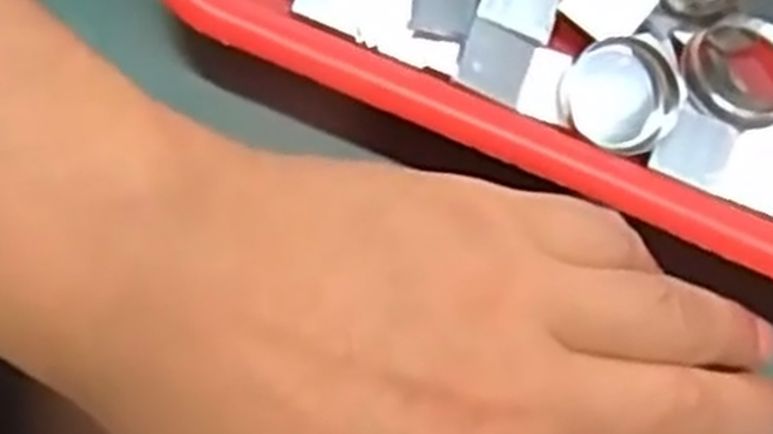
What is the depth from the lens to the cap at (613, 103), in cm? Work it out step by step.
Edges: (557, 94), (684, 94)
Real size across the line of sight ≈ 3.4 cm
Size in pixels = 684 − 557 = 127 px
Focal length ≈ 1100 px
Depth = focal length × real size / size in pixels = 1100 × 3.4 / 127 = 29.4 cm
